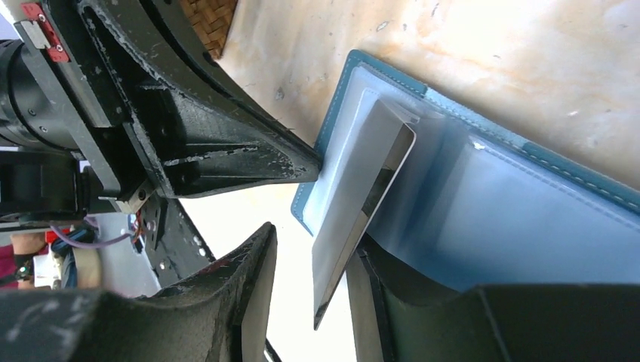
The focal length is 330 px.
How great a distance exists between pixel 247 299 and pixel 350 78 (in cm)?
12.4

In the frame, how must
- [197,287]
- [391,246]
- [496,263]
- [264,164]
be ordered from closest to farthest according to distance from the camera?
[197,287] → [496,263] → [391,246] → [264,164]

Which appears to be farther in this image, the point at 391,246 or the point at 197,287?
the point at 391,246

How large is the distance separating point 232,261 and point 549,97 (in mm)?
114

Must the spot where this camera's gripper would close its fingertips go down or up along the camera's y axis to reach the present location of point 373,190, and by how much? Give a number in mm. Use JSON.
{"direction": "up", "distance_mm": 18}

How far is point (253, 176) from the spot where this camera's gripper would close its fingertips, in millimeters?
51

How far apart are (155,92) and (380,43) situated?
10.8 centimetres

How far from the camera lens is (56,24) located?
114mm

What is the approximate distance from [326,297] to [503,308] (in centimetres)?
9.8

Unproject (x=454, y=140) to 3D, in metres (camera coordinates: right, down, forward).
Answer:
(0.050, -0.016, 0.121)

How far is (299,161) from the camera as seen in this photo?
6.77 inches

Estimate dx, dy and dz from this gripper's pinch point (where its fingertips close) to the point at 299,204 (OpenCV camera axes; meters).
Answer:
(-0.009, -0.007, 0.055)

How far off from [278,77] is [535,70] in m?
0.15

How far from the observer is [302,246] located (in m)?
0.20

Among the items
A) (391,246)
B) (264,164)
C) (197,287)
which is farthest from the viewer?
(264,164)

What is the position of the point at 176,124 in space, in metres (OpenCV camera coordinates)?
(-0.072, -0.029, 0.163)

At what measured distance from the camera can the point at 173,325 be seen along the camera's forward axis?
0.05 metres

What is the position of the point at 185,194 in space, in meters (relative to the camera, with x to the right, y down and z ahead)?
(-0.074, 0.006, 0.179)

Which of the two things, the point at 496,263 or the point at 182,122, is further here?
the point at 182,122

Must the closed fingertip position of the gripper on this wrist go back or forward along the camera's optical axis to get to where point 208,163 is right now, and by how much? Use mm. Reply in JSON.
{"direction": "forward", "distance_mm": 29}

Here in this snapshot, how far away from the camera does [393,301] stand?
0.07m

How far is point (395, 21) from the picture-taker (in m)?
0.15

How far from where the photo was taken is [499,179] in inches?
4.30

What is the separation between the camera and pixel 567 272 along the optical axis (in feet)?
0.31

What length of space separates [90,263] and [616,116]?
0.82m

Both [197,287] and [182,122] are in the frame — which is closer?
[197,287]

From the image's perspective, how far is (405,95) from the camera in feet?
0.45
